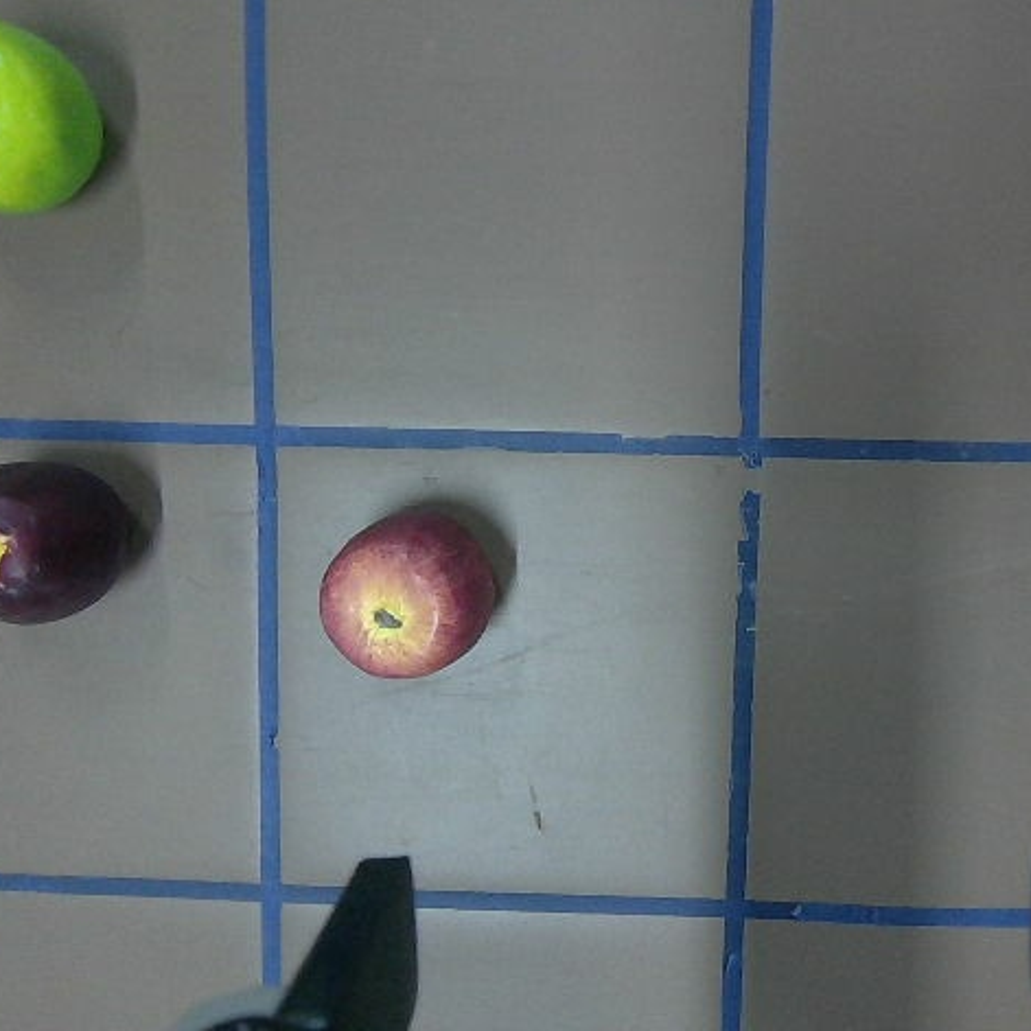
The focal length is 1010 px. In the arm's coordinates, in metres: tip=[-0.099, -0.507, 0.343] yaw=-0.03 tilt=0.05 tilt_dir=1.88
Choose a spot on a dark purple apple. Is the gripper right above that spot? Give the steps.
Dark purple apple: at (31, 537)
Spot straight below the gripper: (680, 579)
Gap right in the image ≈ -0.283 m
Gap up in the image ≈ 0.034 m
Image right, in the arm's axes = (cos(yaw), sin(yaw)) = (cos(-0.03), sin(-0.03)) = (1.000, -0.030)
Image up, in the arm's axes = (-sin(yaw), cos(yaw)) = (0.030, 1.000)
Move = gap right * image right + gap up * image up = -0.283 * (1.000, -0.030) + 0.034 * (0.030, 1.000) = (-0.282, 0.042) m
New position = tip + move = (-0.099, -0.507) + (-0.282, 0.042) = (-0.381, -0.465) m
Length of the move = sqrt((-0.282)^2 + 0.042^2) = 0.285 m
Lined up (within 0.02 m)? 0.285 >= 0.02, so no
